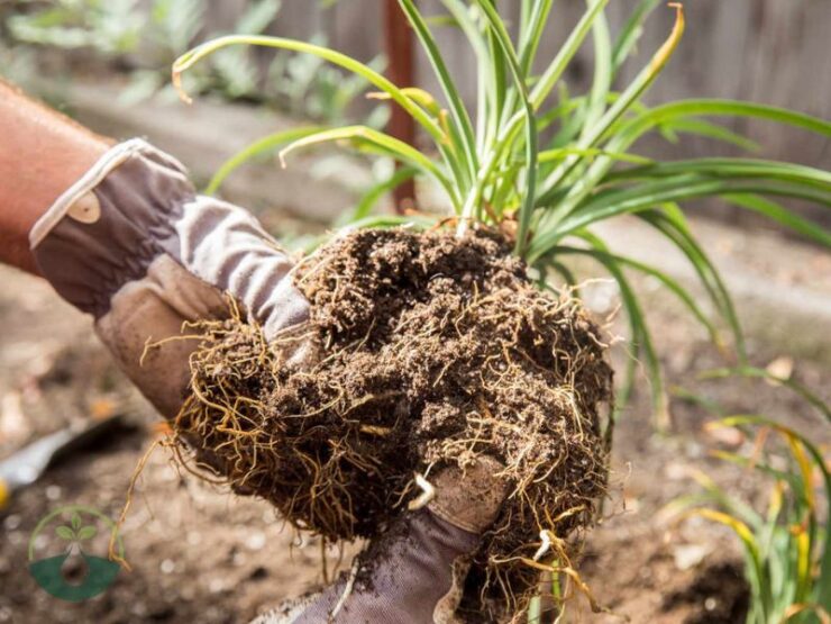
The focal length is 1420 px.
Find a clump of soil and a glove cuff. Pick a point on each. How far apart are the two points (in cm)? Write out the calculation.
Clump of soil: pixel (414, 398), depth ≈ 70.2 cm
Glove cuff: pixel (110, 225), depth ≈ 74.9 cm
Gap across the image ≈ 18.4 cm
Depth gap = 74.9 - 70.2 = 4.7 cm
Total distance = √(gap across the image² + depth gap²) = √(18.4² + 4.7²) = 19.0 cm
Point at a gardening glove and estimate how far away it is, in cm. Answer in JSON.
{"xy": [160, 263], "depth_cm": 75.0}
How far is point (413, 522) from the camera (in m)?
0.705
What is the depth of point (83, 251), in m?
0.752
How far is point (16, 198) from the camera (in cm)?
75.4
